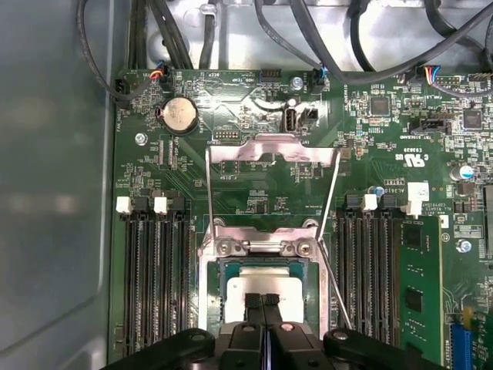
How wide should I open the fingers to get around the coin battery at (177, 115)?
Edge to edge, the coin battery at (177, 115) spans 0.9 in.

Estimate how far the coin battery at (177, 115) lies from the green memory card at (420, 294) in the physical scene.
Measured in 3D, the distance from the green memory card at (420, 294) to the coin battery at (177, 115) is 6.5 in.

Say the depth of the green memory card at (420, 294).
From the viewpoint of this photo, the green memory card at (420, 294) is 6.2 in away.

